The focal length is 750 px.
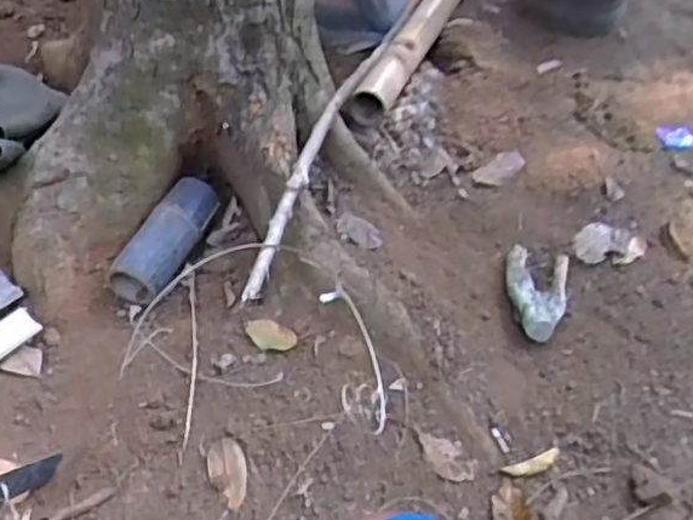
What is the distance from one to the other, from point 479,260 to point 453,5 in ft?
2.622

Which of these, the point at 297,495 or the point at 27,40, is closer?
the point at 297,495

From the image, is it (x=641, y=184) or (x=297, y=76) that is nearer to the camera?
(x=297, y=76)

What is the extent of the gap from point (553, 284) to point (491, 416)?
294 mm

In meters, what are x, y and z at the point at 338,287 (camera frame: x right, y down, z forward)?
(-0.012, 0.043, 1.153)

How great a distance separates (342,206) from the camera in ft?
4.393

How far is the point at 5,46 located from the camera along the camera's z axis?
1.761 m

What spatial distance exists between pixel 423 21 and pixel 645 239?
685 millimetres

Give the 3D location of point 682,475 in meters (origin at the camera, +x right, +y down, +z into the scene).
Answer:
(0.462, 0.297, 1.060)

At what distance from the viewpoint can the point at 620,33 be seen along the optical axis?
187.5 centimetres

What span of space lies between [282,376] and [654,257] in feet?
2.320

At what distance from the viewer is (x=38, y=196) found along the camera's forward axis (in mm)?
1185

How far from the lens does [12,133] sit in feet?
4.222

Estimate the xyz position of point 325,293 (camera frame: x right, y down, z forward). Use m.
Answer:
(-0.033, 0.052, 1.159)

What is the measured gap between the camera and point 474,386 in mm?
1118

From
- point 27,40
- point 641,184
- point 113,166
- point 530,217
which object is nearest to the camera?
point 113,166

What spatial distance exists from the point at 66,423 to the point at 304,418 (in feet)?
1.111

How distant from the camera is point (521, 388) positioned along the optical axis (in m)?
1.136

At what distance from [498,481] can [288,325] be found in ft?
1.295

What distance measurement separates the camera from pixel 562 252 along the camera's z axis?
1320mm

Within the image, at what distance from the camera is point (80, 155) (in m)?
1.214

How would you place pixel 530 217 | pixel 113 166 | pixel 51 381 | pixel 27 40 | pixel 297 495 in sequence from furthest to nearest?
pixel 27 40, pixel 530 217, pixel 113 166, pixel 51 381, pixel 297 495

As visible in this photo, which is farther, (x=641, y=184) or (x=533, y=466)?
(x=641, y=184)
